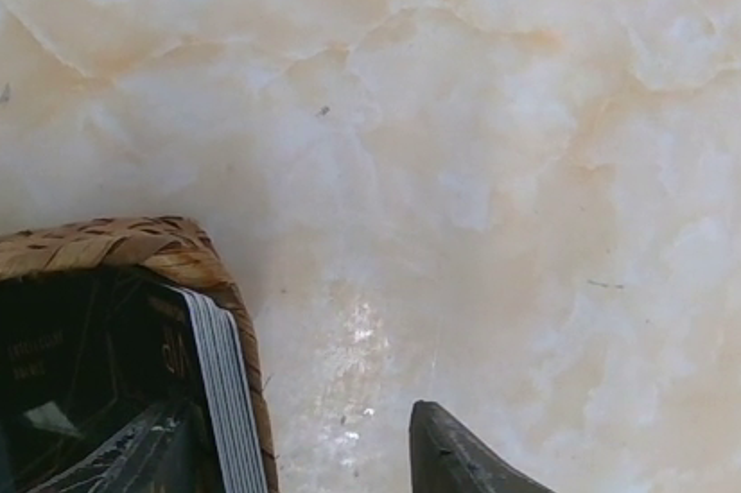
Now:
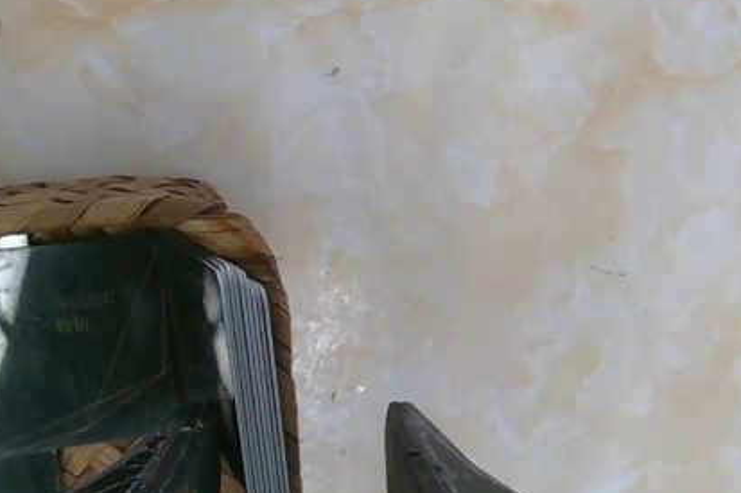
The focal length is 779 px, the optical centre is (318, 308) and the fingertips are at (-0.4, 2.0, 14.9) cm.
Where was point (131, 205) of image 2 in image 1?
[98, 245]
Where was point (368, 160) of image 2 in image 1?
[362, 192]
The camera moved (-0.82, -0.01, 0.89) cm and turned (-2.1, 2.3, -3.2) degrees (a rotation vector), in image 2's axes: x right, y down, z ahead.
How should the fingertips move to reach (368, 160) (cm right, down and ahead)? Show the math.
Match in image 1: (362, 192)
Lens distortion: small
Corrected for the turn = (362, 192) rotated by (2.1, -2.3, 3.2) degrees = (338, 165)
Disparity in x = 338 - 368 = -30 px
Pixels from centre = 338 - 318 = 20 px
Depth = (focal length × move right - pixels from centre × move ahead) / disparity = (779 × (-0.82) - 20 × 0.89) / (-30) = (-638.78 - 17.8) / (-30) = -656.58 / (-30) = 21.9 cm
Right of the camera = (x - centre x) × depth / focal length = (368 - 318) × 21.9 / 779 = 1.4 cm
Down from the camera = (y - centre y) × depth / focal length = (160 - 308) × 21.9 / 779 = -4.2 cm
Offset = (right, down, depth) - fingertips = (1.4, -4.2, 21.9) - (-0.4, 2.0, 14.9) = (1.8, -6.2, 7.0) cm
Between the fingers? no
